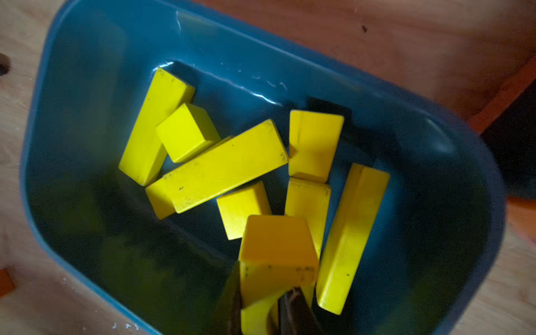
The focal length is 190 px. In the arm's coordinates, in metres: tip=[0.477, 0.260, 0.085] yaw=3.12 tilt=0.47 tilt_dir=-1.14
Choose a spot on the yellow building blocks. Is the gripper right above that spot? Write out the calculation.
Yellow building blocks: at (217, 168)
Where the gripper would land: (264, 271)
Gap right in the image ≈ -0.041 m
Gap up in the image ≈ 0.045 m
Image right, in the arm's axes = (cos(yaw), sin(yaw)) = (cos(3.12), sin(3.12)) = (-1.000, 0.022)
Image up, in the arm's axes = (-sin(yaw), cos(yaw)) = (-0.022, -1.000)
Move = gap right × image right + gap up × image up = -0.041 × (-1.000, 0.022) + 0.045 × (-0.022, -1.000) = (0.040, -0.046) m
Target = tip + move = (0.477, 0.260) + (0.040, -0.046) = (0.517, 0.214) m
Distance to move = √(0.040² + (-0.046)²) = 0.061 m
Lined up (within 0.02 m)? 0.061 ≥ 0.02, so no
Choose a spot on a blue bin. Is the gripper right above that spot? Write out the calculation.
Blue bin: at (86, 58)
Where the gripper would land: (264, 271)
Gap right in the image ≈ -0.128 m
Gap up in the image ≈ 0.115 m
Image right, in the arm's axes = (cos(yaw), sin(yaw)) = (cos(3.12), sin(3.12)) = (-1.000, 0.022)
Image up, in the arm's axes = (-sin(yaw), cos(yaw)) = (-0.022, -1.000)
Move = gap right × image right + gap up × image up = -0.128 × (-1.000, 0.022) + 0.115 × (-0.022, -1.000) = (0.125, -0.118) m
Target = tip + move = (0.477, 0.260) + (0.125, -0.118) = (0.602, 0.142) m
Distance to move = √(0.125² + (-0.118)²) = 0.172 m
Lined up (within 0.02 m)? 0.172 ≥ 0.02, so no
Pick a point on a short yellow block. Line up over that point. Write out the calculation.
Short yellow block: at (277, 246)
Where the gripper would land: (264, 271)
Gap right in the image ≈ 0.009 m
Gap up in the image ≈ 0.021 m
Image right, in the arm's axes = (cos(yaw), sin(yaw)) = (cos(3.12), sin(3.12)) = (-1.000, 0.022)
Image up, in the arm's axes = (-sin(yaw), cos(yaw)) = (-0.022, -1.000)
Move = gap right × image right + gap up × image up = 0.009 × (-1.000, 0.022) + 0.021 × (-0.022, -1.000) = (-0.009, -0.021) m
Target = tip + move = (0.477, 0.260) + (-0.009, -0.021) = (0.468, 0.239) m
Distance to move = √((-0.009)² + (-0.021)²) = 0.023 m
Lined up already (within 0.02 m)? 0.023 ≥ 0.02, so no
